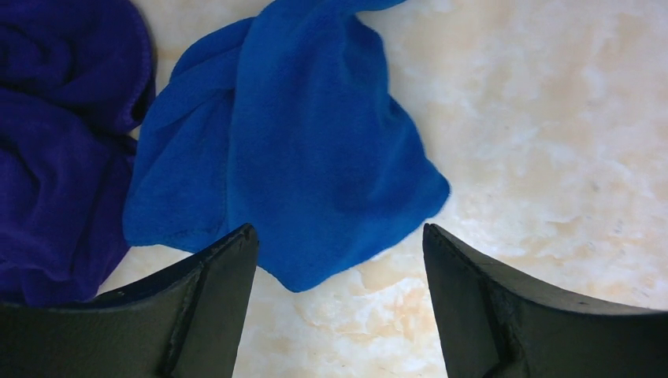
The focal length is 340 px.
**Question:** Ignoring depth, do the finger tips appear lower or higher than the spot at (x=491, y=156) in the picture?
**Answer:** In the picture, the finger tips appear lower than the spot at (x=491, y=156).

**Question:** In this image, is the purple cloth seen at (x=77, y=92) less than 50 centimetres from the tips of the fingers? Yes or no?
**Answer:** Yes

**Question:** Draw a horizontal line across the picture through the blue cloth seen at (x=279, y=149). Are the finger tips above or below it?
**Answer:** The finger tips appear below the blue cloth seen at (x=279, y=149) in the picture.

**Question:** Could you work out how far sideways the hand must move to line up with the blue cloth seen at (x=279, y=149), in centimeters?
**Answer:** Roughly 3.4 centimetres left.

